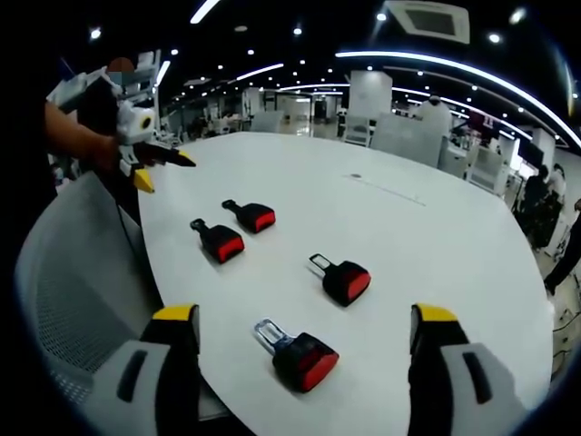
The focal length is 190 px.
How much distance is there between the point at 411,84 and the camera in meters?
3.757

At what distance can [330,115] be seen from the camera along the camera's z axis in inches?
205.72

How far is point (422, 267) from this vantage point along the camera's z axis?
26.1 centimetres

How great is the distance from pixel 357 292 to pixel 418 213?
0.322 m

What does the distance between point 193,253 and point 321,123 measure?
19.645 ft

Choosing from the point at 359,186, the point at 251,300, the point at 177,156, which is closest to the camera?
the point at 251,300

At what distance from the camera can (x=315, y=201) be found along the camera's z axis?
1.452ft

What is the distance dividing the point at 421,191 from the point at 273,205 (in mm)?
487

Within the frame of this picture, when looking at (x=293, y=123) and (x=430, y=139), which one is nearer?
(x=430, y=139)

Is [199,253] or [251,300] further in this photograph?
[199,253]

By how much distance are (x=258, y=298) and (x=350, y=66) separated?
19.454 ft

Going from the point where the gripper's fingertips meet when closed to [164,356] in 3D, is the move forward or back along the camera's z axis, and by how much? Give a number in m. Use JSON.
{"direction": "back", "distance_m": 0.084}

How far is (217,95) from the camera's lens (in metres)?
5.053

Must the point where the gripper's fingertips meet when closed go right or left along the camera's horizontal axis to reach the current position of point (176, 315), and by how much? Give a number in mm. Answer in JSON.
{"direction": "left", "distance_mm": 58}

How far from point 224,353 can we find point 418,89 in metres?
6.767

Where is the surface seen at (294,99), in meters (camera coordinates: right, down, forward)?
(-0.086, -4.031, 5.330)

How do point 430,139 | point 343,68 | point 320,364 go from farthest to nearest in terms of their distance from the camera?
1. point 343,68
2. point 430,139
3. point 320,364

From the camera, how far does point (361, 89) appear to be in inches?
150.09

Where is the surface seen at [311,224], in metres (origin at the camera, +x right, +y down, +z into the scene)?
(0.028, 0.003, 0.360)

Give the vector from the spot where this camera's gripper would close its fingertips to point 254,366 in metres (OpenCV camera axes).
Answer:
(-0.047, 0.082, 0.024)

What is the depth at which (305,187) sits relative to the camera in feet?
1.673

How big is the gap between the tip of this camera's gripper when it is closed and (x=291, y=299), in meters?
0.104

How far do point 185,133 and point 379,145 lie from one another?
5911mm

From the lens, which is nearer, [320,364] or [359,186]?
[320,364]

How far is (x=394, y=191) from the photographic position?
20.46 inches

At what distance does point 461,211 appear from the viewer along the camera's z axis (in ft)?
1.439

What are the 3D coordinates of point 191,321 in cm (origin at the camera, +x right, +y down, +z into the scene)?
(-4.6, 4.3, 6.7)
